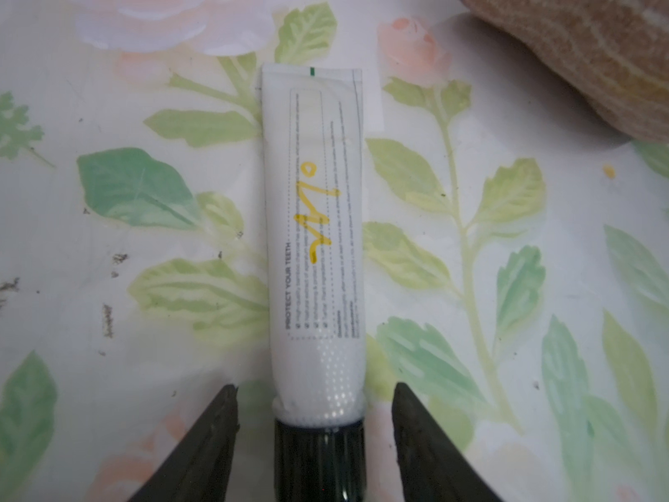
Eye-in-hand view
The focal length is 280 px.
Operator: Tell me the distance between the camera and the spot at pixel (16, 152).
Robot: 10.3 centimeters
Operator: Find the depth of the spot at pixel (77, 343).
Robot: 9.1 centimeters
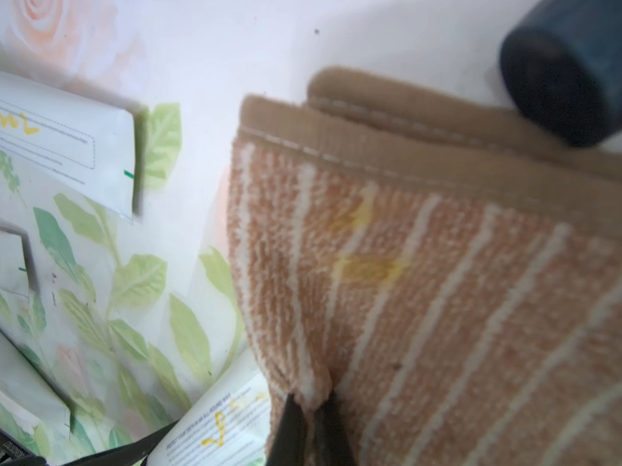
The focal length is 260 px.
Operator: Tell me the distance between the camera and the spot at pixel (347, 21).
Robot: 8.1 centimeters
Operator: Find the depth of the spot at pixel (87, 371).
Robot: 20.0 centimeters
